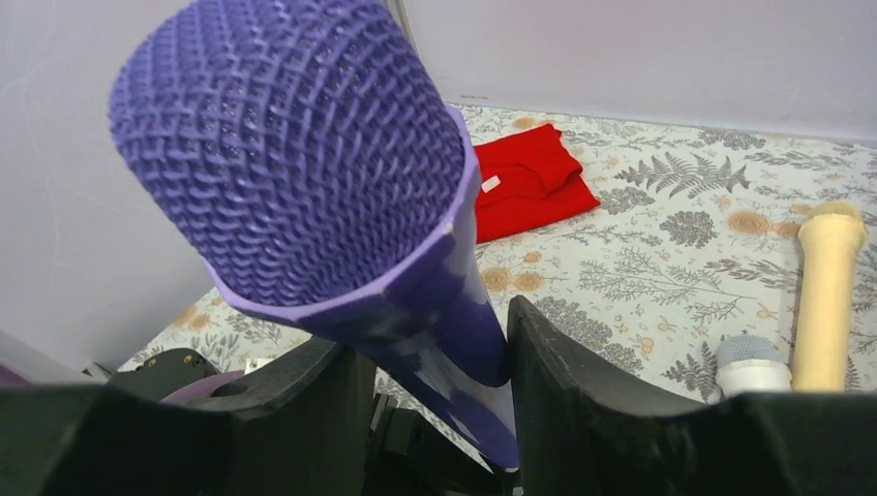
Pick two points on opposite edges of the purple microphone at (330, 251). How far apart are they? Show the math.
True size ≈ 4.5 cm
Edges: (245, 313), (472, 148)
Size in pixels = √((472 − 245)² + (313 − 148)²) = 281 px
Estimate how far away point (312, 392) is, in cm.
7.8
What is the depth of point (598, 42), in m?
0.66
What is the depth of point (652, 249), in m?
0.50
